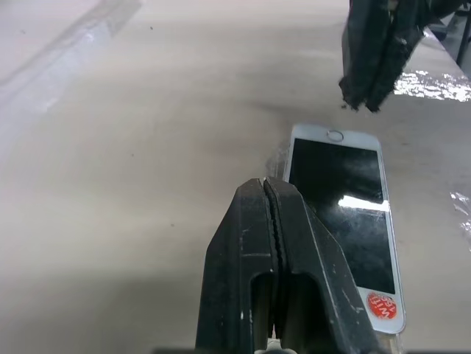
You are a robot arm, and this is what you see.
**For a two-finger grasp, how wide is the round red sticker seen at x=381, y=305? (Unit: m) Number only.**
0.011

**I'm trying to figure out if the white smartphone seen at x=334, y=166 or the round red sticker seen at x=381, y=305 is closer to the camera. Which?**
round red sticker

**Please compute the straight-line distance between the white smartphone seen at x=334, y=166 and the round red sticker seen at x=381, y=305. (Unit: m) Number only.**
0.079

